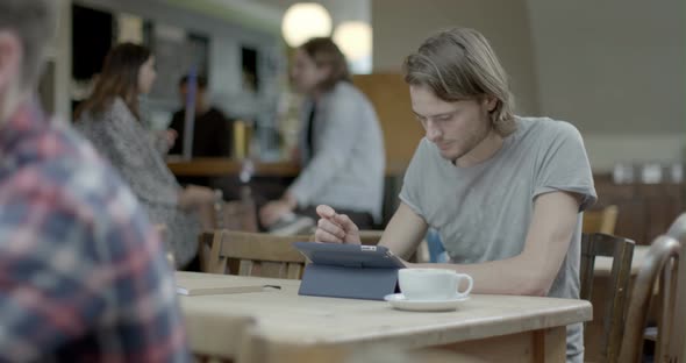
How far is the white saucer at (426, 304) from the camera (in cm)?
168.5
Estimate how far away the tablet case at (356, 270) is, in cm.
192.2
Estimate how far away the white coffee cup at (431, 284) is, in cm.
171.1
